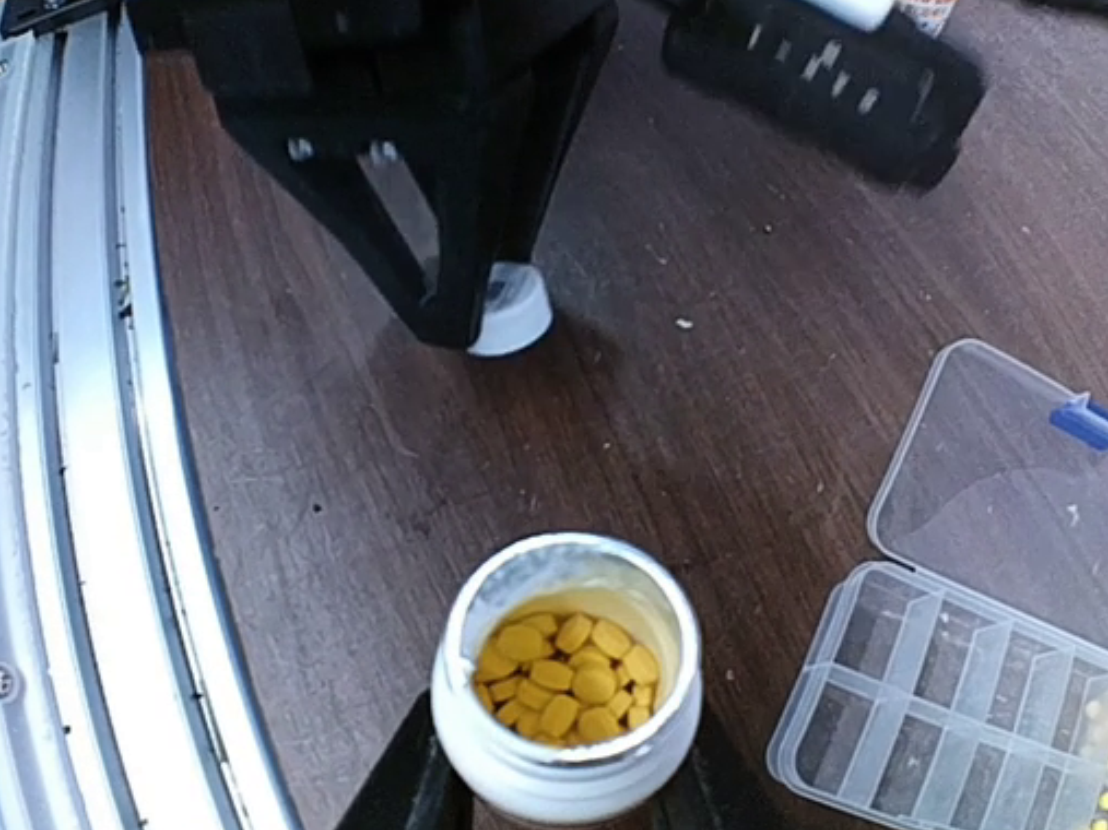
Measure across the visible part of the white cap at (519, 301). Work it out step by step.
True size ~ 2.4 cm
Edge pixels: (504, 354), (530, 264)
Apparent size = sqrt((530 - 504)**2 + (354 - 264)**2) = 94 px
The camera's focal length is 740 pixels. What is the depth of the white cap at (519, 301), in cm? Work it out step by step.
Distance from the camera = focal length * true size / apparent size = 740 * 2.4 / 94 = 18.9 cm
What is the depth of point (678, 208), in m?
0.25
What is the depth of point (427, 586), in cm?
18.5
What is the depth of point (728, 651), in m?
0.18
